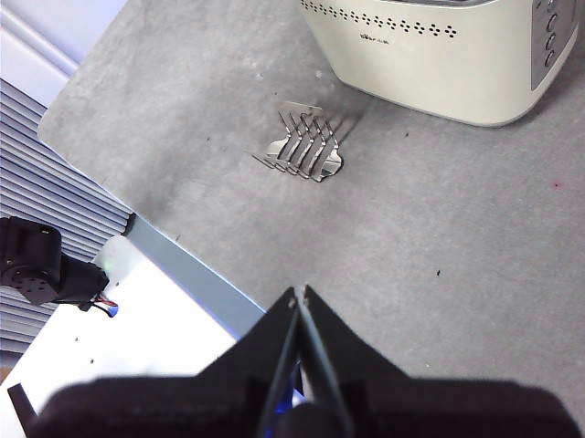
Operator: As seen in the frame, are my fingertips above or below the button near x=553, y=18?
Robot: The fingertips appear below the button near x=553, y=18 in the frame.
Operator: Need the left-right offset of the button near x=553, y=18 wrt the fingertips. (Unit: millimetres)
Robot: It's 198mm to the right.
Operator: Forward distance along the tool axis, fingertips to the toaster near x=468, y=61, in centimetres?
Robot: It's 25.8cm.
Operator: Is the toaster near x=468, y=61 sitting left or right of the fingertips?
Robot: Pretty sure it's right.
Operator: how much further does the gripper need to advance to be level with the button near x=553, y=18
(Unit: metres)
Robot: 0.252m ahead.
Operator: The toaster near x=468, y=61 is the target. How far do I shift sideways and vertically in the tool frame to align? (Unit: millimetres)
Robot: Move 137mm to the right and 69mm up.
